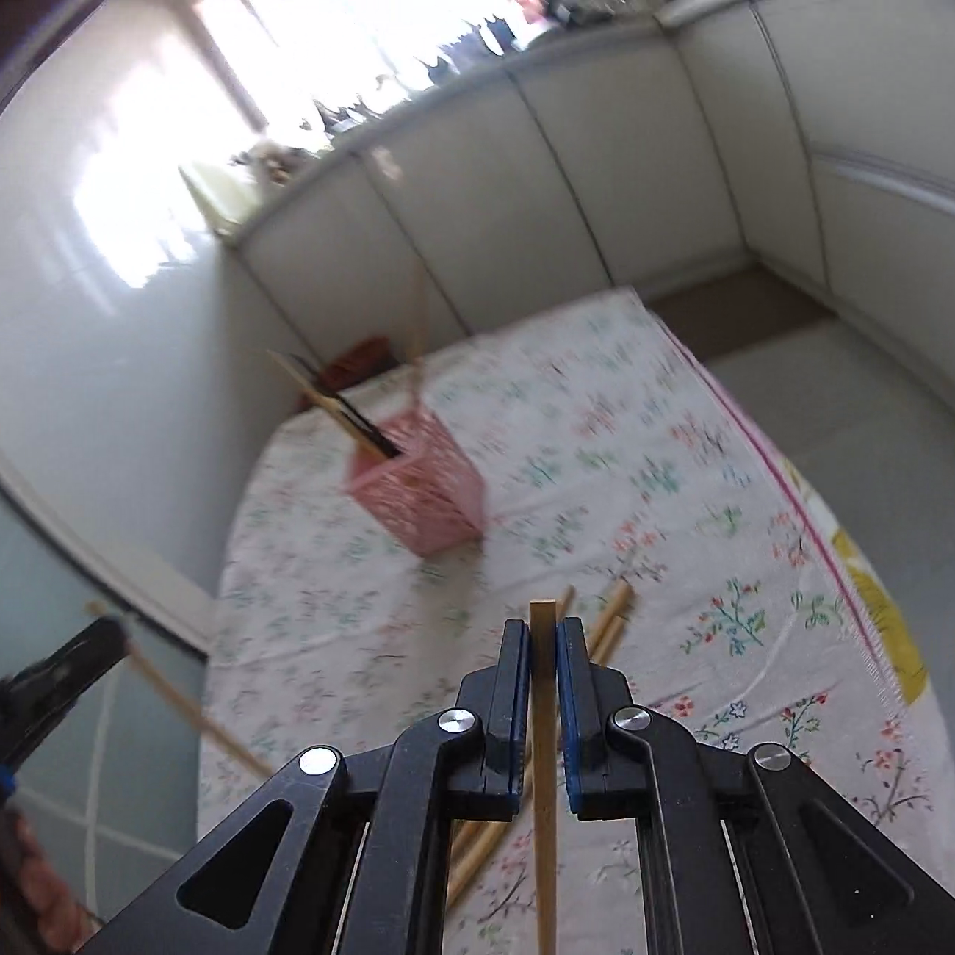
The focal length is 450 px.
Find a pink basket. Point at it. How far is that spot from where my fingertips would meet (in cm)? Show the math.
Where the fingertips would meet: pixel (548, 641), depth ≈ 12.9 cm
Pink basket: pixel (425, 495), depth ≈ 32.4 cm
Forward = object depth - fingertip depth = 32.4 - 12.9 = 19.5 cm
Right of the fingertips ≈ -8.8 cm
Down from the fingertips ≈ -5.2 cm
Straight-line distance = √(forward² + right² + down²) = √(19.5² + (-8.8)² + (-5.2)²) = 22.0 cm
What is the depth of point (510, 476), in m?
0.40
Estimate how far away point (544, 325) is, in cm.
54.3
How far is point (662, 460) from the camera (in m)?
0.33
